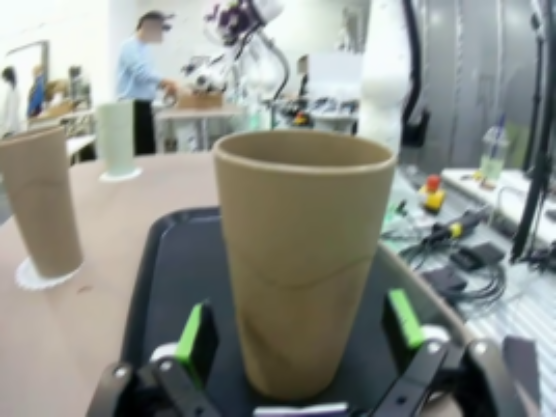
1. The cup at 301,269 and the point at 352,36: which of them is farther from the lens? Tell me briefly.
The point at 352,36, by depth.
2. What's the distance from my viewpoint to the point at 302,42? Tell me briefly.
Around 5.056 metres.
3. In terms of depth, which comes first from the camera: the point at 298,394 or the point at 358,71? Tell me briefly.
The point at 298,394, by the look of it.
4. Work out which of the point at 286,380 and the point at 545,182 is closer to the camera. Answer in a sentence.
The point at 286,380 is closer.
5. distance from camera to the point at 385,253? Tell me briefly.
Estimated at 0.347 metres.
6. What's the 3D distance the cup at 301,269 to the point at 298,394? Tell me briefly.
Roughly 0.110 metres in a straight line.
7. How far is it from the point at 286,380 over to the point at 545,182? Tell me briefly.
Somewhere around 0.531 metres.
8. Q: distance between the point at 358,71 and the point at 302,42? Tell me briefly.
3.584 metres
